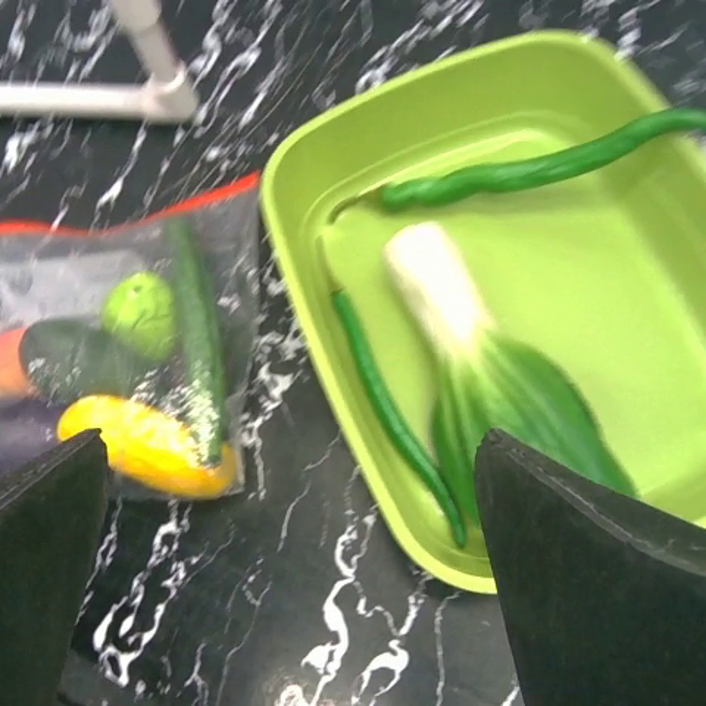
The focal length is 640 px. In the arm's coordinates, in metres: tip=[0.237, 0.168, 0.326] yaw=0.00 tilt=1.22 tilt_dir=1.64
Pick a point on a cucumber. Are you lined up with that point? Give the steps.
Cucumber: pixel (190, 278)
Spot straight below the gripper: (380, 536)
Offset right in the picture ≈ -0.130 m
Offset up in the picture ≈ 0.188 m
Picture right, in the arm's axes = (cos(yaw), sin(yaw)) = (cos(0.00), sin(0.00)) = (1.000, 0.000)
Picture up, in the arm's axes = (-sin(yaw), cos(yaw)) = (0.000, 1.000)
Move = offset right · picture right + offset up · picture up = -0.130 · (1.000, 0.000) + 0.188 · (0.000, 1.000) = (-0.130, 0.188) m
Goal = tip + move = (0.237, 0.168) + (-0.130, 0.188) = (0.107, 0.356) m
Distance to move = √((-0.130)² + 0.188²) = 0.229 m
Lined up (within 0.02 m)? 0.229 ≥ 0.02, so no
